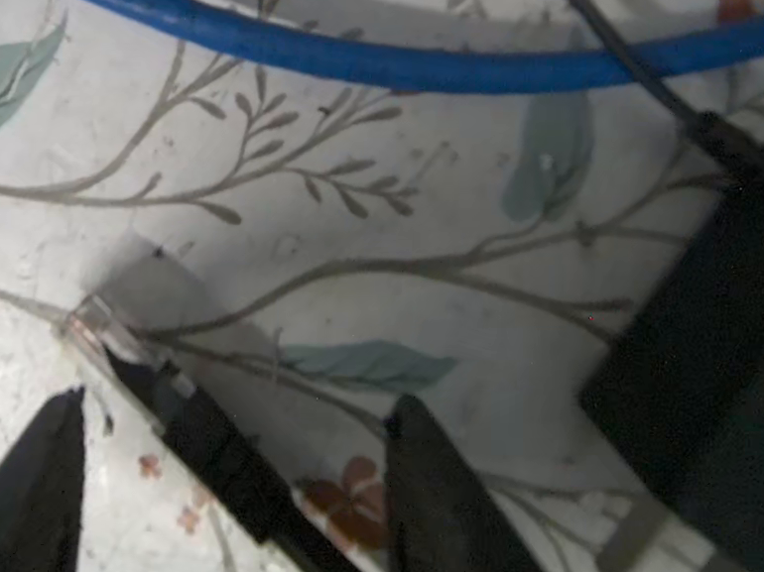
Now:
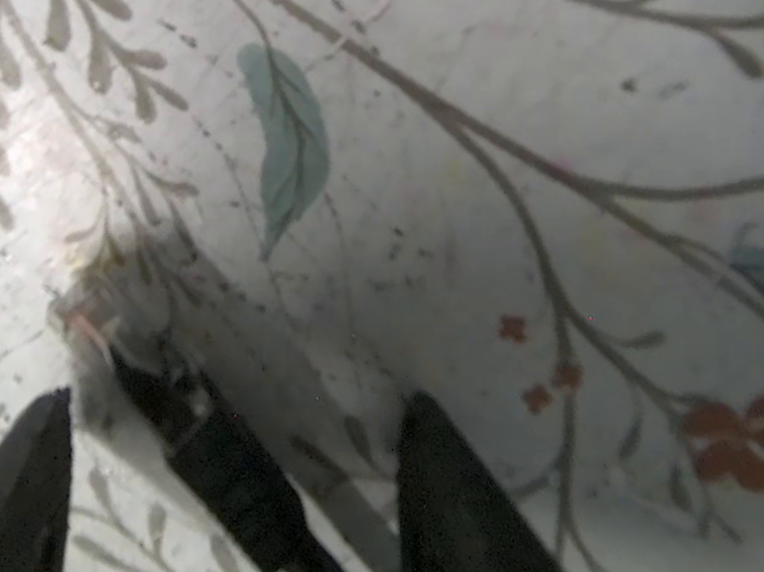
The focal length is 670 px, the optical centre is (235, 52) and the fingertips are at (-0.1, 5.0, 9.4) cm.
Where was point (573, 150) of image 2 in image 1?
[141, 310]
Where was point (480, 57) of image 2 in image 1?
[55, 263]
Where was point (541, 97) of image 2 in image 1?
[104, 279]
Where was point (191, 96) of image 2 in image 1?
out of view
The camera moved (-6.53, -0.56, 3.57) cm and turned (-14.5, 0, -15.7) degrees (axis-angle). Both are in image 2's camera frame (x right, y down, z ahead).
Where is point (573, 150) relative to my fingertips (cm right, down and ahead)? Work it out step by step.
Match in image 1: (141, 310)
Lens distortion: small
With the camera's turn undone = (141, 310) rotated by (14.5, 0, 15.7) degrees = (106, 99)
Parallax in x = 106 − 573 = -467 px
Pixels from centre = 106 − 235 = -129 px
Depth = (focal length × move right − pixels from centre × move ahead) / parallax = (670 × (-6.53) − (-129) × 3.57) / (-467) = (-4375.1 − (-460.53)) / (-467) = -3914.57 / (-467) = 8.4 cm
Right of the camera = (x − centre x) × depth / focal length = (573 − 235) × 8.4 / 670 = 4.2 cm
Down from the camera = (y − centre y) × depth / focal length = (150 − 52) × 8.4 / 670 = 1.2 cm
From the fingertips = (right, down, depth) − fingertips = (4.2, 1.2, 8.4) − (-0.1, 5.0, 9.4) = (4.3, -3.8, -1.0) cm
Between the fingers? no
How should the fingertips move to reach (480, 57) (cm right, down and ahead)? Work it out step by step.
Match in image 1: (55, 263)
Lens distortion: small
With the camera's turn undone = (55, 263) rotated by (14.5, 0, 15.7) degrees = (36, 35)
Parallax in x = 36 − 480 = -444 px
Pixels from centre = 36 − 235 = -199 px
Depth = (focal length × move right − pixels from centre × move ahead) / parallax = (670 × (-6.53) − (-199) × 3.57) / (-444) = (-4375.1 − (-710.43)) / (-444) = -3664.67 / (-444) = 8.3 cm
Right of the camera = (x − centre x) × depth / focal length = (480 − 235) × 8.3 / 670 = 3.0 cm
Down from the camera = (y − centre y) × depth / focal length = (57 − 52) × 8.3 / 670 = 0.1 cm
From the fingertips = (right, down, depth) − fingertips = (3.0, 0.1, 8.3) − (-0.1, 5.0, 9.4) = (3.1, -4.9, -1.1) cm
Between the fingers? no
